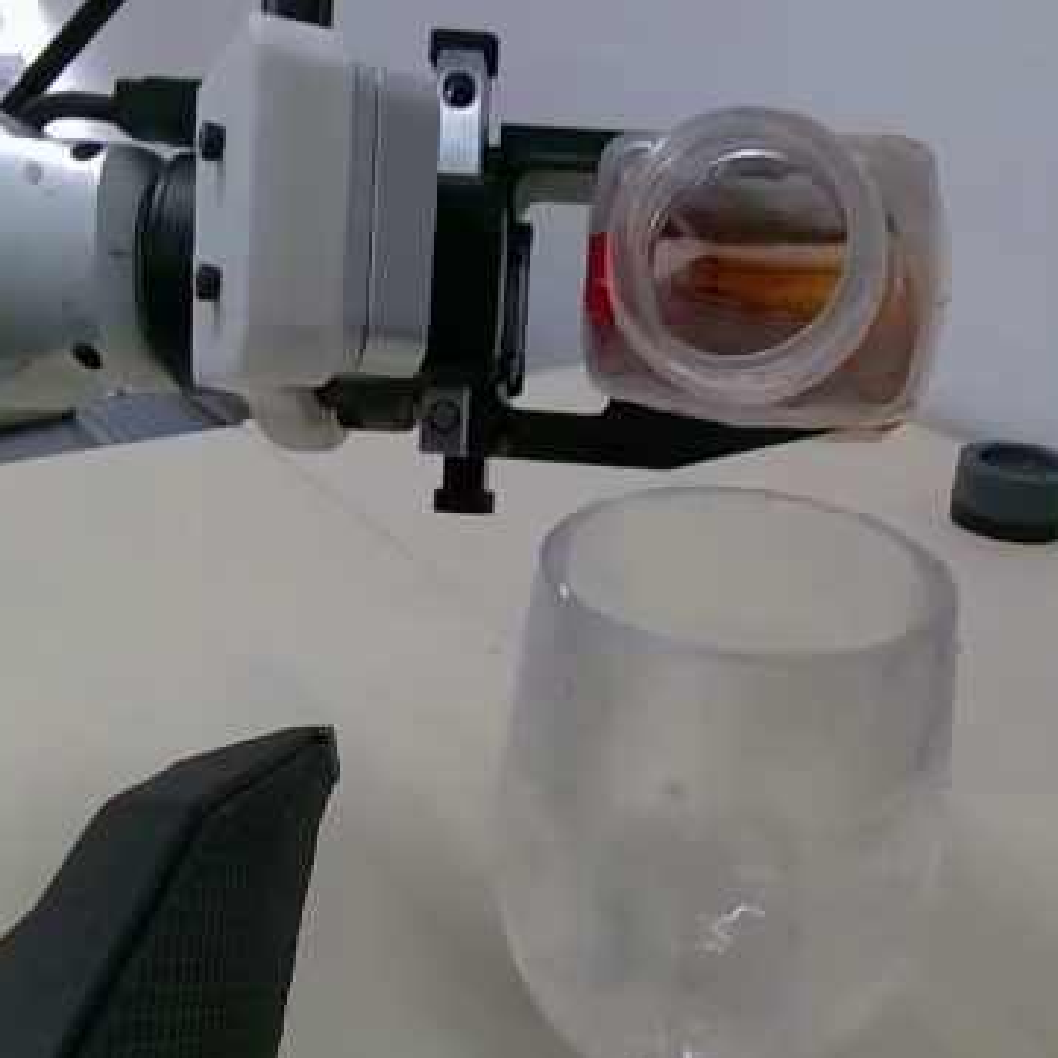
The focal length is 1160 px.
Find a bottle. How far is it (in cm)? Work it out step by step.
Position in the image: (763, 259)
Opposite edges: (590, 257), (944, 279)
Size in pixels = √((944 − 590)² + (279 − 257)²) = 355 px
Real size ≈ 5.3 cm
Distance = focal length × real size ÷ size in pixels = 1160 × 5.3 ÷ 355 = 17.3 cm
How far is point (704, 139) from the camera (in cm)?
16.4
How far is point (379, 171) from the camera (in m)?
0.183
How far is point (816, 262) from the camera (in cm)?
17.6
